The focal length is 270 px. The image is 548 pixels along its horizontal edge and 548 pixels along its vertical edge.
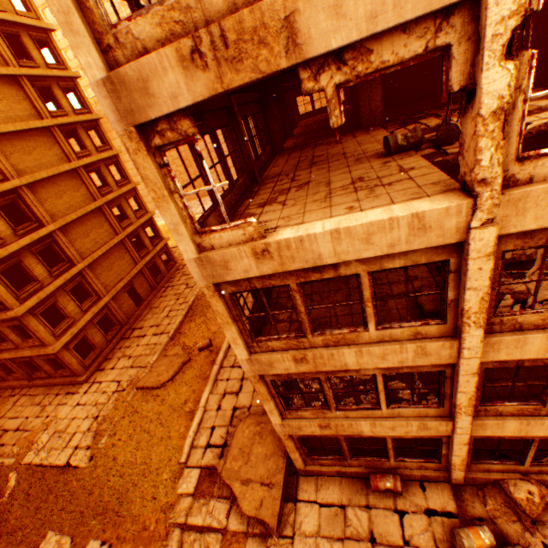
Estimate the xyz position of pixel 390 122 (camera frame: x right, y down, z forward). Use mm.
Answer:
(5135, -6640, 12039)

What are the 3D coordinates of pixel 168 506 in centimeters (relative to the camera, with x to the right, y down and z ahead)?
(-415, 913, 1076)

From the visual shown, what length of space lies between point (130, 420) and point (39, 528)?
5.12 metres

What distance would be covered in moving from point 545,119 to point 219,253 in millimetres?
8263

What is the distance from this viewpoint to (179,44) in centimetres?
353

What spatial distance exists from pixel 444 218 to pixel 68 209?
78.9 feet

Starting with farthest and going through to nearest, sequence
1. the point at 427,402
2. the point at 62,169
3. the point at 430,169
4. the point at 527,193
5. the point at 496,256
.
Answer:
1. the point at 62,169
2. the point at 427,402
3. the point at 430,169
4. the point at 496,256
5. the point at 527,193

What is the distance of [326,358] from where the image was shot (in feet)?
21.2

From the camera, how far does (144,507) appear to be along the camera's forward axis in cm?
1112

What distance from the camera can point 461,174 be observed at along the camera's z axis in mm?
4156

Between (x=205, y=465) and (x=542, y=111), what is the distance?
1634 centimetres

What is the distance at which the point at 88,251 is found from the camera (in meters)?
21.1

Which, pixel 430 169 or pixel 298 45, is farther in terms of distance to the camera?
pixel 430 169

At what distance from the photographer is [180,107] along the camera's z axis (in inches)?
155

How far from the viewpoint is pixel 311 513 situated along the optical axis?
9.10 m

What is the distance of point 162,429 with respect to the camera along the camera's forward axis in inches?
520

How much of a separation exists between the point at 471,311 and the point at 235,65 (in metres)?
5.54

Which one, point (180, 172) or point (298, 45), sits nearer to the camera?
point (298, 45)

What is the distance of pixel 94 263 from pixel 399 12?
78.8 feet

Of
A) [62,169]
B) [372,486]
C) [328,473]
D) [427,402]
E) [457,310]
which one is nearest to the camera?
[457,310]

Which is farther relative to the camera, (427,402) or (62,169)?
(62,169)

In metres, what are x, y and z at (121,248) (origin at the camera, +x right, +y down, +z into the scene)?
(-13.43, -2.22, 24.08)

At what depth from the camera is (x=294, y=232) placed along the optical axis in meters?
4.95
